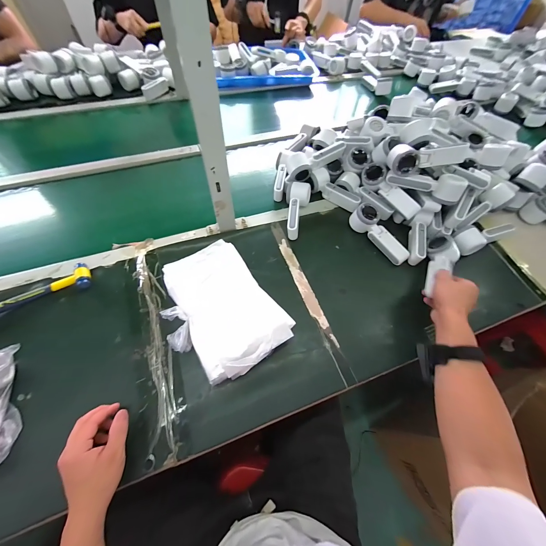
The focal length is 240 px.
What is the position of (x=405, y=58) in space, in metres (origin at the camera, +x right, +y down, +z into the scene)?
(0.604, -0.982, 1.119)

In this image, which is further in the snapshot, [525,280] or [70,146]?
[70,146]

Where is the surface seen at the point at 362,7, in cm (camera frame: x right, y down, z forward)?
(48.2, -142.2, 131.3)

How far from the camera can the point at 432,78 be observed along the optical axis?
40.82 inches

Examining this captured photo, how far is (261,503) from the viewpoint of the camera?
0.468 meters

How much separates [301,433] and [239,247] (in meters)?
0.423

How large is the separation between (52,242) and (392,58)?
168.1 centimetres

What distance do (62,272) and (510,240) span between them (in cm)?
115.2

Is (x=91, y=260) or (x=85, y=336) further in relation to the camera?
(x=91, y=260)

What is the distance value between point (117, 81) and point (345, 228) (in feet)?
3.269

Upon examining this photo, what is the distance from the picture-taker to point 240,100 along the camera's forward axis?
1.034m

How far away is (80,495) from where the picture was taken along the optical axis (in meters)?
0.311

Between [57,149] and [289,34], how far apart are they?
4.801ft

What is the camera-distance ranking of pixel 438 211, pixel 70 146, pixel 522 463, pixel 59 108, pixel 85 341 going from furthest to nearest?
pixel 70 146
pixel 59 108
pixel 438 211
pixel 85 341
pixel 522 463

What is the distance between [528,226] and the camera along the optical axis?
687 millimetres

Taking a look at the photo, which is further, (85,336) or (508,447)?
(85,336)

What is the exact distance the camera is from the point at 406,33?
1164mm

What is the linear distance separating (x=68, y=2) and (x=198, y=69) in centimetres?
225.6

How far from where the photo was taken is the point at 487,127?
72.6 centimetres

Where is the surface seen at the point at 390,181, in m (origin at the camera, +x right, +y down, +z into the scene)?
(0.288, -0.222, 0.597)

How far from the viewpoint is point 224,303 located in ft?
1.532

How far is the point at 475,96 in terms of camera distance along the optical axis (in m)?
1.006

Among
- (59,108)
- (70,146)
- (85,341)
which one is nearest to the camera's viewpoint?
(85,341)
